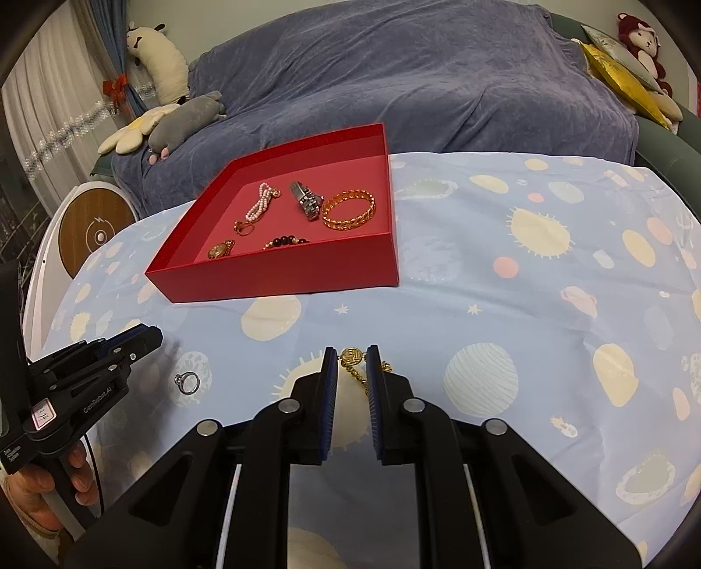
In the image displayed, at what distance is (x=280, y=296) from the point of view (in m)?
0.22

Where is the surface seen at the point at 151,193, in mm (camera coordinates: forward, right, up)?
(914, -891, 406)

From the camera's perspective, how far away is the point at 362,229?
24.6cm

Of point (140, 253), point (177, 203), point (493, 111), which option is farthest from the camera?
point (177, 203)

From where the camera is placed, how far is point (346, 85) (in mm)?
823

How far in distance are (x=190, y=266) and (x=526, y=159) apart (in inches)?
16.64

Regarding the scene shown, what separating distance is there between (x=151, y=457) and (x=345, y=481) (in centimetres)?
15.7

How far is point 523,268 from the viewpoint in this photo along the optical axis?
0.18m

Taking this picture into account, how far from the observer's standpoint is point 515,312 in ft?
0.52

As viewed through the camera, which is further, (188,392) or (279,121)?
(279,121)

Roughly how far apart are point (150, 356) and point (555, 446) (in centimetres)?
32.8

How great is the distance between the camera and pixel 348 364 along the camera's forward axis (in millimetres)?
164

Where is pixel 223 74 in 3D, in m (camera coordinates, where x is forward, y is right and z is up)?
(1.030, -0.709, 1.165)

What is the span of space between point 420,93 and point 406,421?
838 millimetres

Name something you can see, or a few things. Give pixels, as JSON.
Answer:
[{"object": "gold chain", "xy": [356, 366]}]

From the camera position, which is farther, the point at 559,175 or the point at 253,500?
the point at 559,175

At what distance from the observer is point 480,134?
2.066 ft

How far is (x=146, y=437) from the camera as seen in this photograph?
146mm
